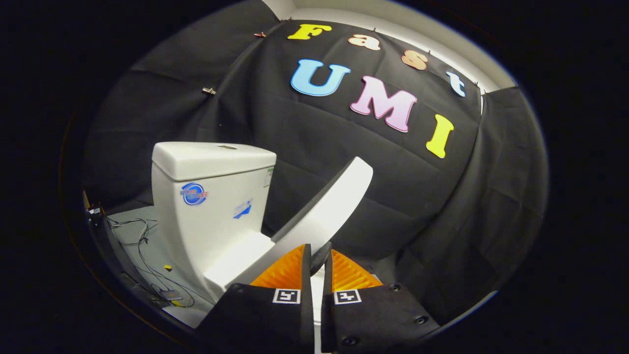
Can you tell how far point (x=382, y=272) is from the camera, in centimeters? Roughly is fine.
Approx. 76cm.
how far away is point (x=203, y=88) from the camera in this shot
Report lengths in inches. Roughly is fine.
Approx. 24in.
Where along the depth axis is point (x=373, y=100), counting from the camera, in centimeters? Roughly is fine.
Approx. 72cm.
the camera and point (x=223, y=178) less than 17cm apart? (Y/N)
N.
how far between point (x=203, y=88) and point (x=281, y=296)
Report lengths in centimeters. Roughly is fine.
Approx. 112cm.
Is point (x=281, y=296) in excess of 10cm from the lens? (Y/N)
N.
